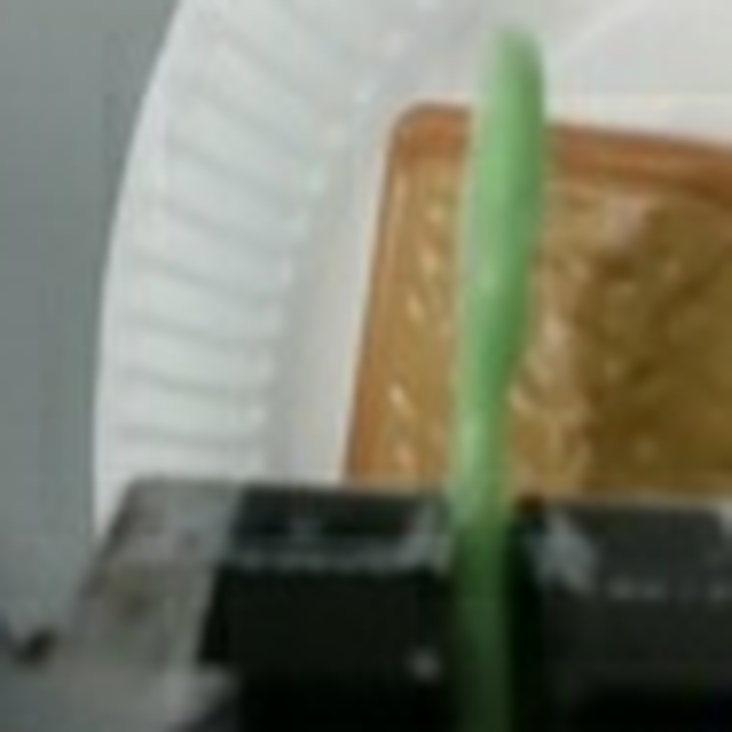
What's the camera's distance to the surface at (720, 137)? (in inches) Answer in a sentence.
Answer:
The surface at (720, 137) appears at a camera distance of 5.3in.
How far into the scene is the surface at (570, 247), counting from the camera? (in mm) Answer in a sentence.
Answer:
From where the picture was taken, the surface at (570, 247) is about 130mm away.
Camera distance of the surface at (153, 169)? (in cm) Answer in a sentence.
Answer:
The distance between the lens and the surface at (153, 169) is 17.7cm.
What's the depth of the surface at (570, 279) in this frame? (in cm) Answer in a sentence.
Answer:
The range from the camera to the surface at (570, 279) is 13.0cm.
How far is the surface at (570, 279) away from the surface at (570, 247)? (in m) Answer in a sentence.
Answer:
The surface at (570, 279) and the surface at (570, 247) are 0.003m apart.
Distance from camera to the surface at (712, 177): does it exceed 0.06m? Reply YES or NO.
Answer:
YES
